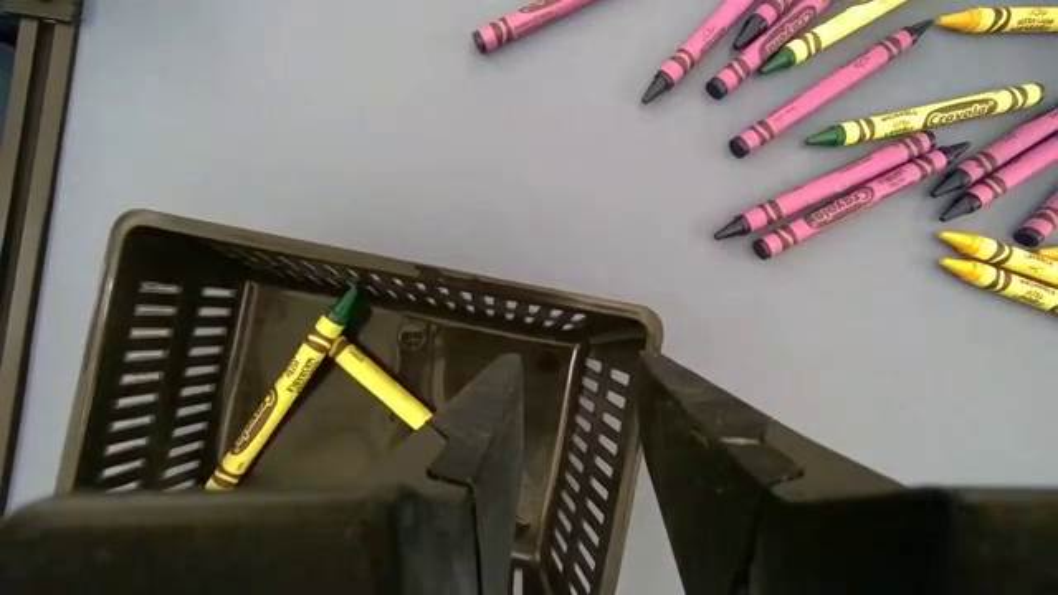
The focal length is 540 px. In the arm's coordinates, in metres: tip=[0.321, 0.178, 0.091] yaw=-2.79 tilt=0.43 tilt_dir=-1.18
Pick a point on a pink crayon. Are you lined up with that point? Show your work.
Pink crayon: at (923, 166)
Where the gripper would land: (558, 361)
Offset right in the image ≈ 0.139 m
Offset up in the image ≈ 0.073 m
Image right, in the arm's axes = (cos(yaw), sin(yaw)) = (cos(-2.79), sin(-2.79)) = (-0.939, -0.344)
Image up, in the arm's axes = (-sin(yaw), cos(yaw)) = (0.344, -0.939)
Move = offset right × image right + offset up × image up = 0.139 × (-0.939, -0.344) + 0.073 × (0.344, -0.939) = (-0.105, -0.116) m
Goal = tip + move = (0.321, 0.178) + (-0.105, -0.116) = (0.216, 0.062) m
Length of the move = √((-0.105)² + (-0.116)²) = 0.156 m
Lined up (within 0.02 m)? 0.156 ≥ 0.02, so no
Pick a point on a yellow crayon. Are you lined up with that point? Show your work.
Yellow crayon: at (361, 369)
Where the gripper would land: (558, 361)
Offset right in the image ≈ -0.071 m
Offset up in the image ≈ -0.003 m
Image right, in the arm's axes = (cos(yaw), sin(yaw)) = (cos(-2.79), sin(-2.79)) = (-0.939, -0.344)
Image up, in the arm's axes = (-sin(yaw), cos(yaw)) = (0.344, -0.939)
Move = offset right × image right + offset up × image up = -0.071 × (-0.939, -0.344) + (-0.003) × (0.344, -0.939) = (0.066, 0.027) m
Goal = tip + move = (0.321, 0.178) + (0.066, 0.027) = (0.387, 0.205) m
Length of the move = √(0.066² + 0.027²) = 0.071 m
Lined up (within 0.02 m)? 0.071 ≥ 0.02, so no
